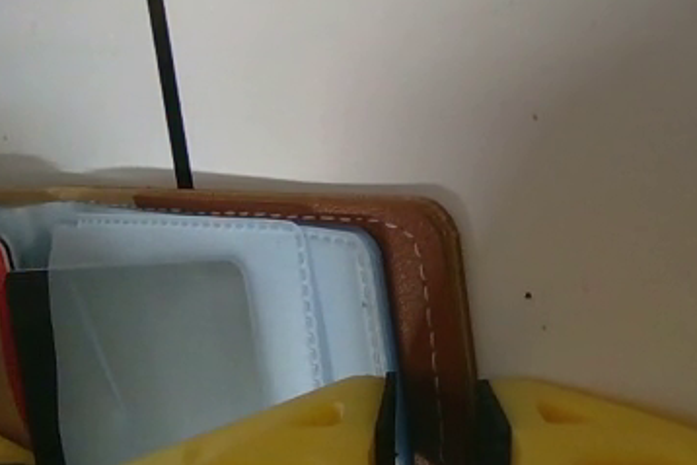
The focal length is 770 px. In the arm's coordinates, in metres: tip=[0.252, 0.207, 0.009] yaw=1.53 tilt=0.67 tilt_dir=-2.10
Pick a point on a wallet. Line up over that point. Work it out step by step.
Wallet: at (435, 279)
Spot straight below the gripper: (446, 414)
Gap right in the picture ≈ -0.001 m
Gap up in the picture ≈ 0.017 m
Picture right, in the arm's axes = (cos(yaw), sin(yaw)) = (cos(1.53), sin(1.53)) = (0.041, 0.999)
Picture up, in the arm's axes = (-sin(yaw), cos(yaw)) = (-0.999, 0.041)
Move = gap right × picture right + gap up × picture up = -0.001 × (0.041, 0.999) + 0.017 × (-0.999, 0.041) = (-0.017, 0.000) m
Target = tip + move = (0.252, 0.207) + (-0.017, 0.000) = (0.235, 0.207) m
Length of the move = √((-0.017)² + 0.000²) = 0.017 m
Lined up to begin with (within 0.02 m)? 0.017 < 0.02, so yes
